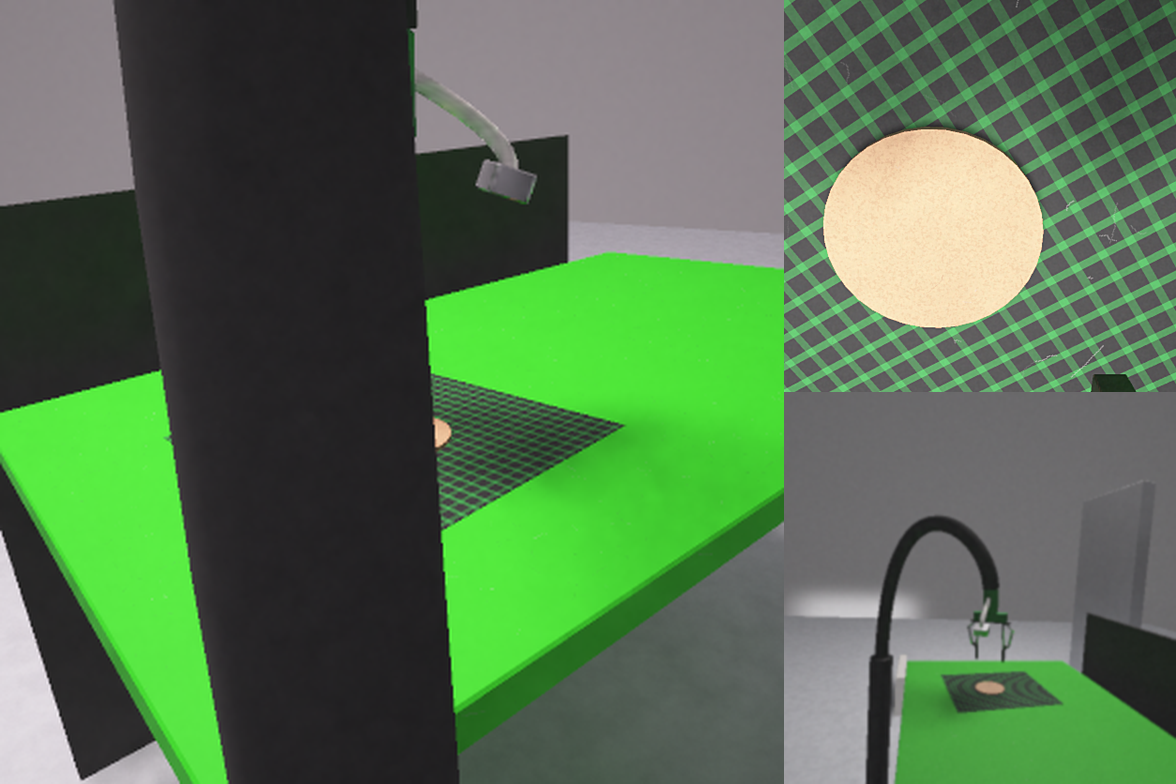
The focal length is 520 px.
From the viewpoint of this photo, the coaster @ x=933, y=227 is 0.22 meters away.
The photo places the point at x=1107, y=58 at a depth of 0.20 meters.
The distance between the lens and the point at x=807, y=193 is 0.21 meters.
The camera is separated from the point at x=965, y=109 by 0.20 meters.
The estimated depth of the point at x=904, y=149 from the camera is 0.20 meters.
The distance between the lens and the point at x=827, y=321 is 0.24 meters.
The direct distance between the point at x=827, y=321 and the coaster @ x=933, y=227 works out to 0.07 meters.
